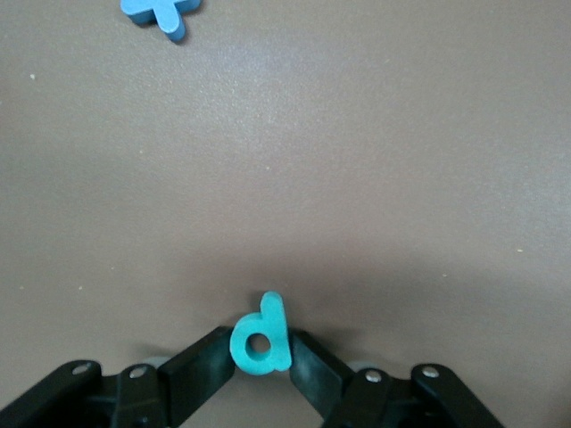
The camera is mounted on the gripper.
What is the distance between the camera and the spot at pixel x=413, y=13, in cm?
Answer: 13.7
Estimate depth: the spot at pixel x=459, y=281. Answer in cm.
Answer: 14.3
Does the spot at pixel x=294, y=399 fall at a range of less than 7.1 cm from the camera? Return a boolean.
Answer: false
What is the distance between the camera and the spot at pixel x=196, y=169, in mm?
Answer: 145
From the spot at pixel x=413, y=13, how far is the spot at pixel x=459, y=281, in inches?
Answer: 4.3
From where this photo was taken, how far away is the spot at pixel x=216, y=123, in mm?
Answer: 143
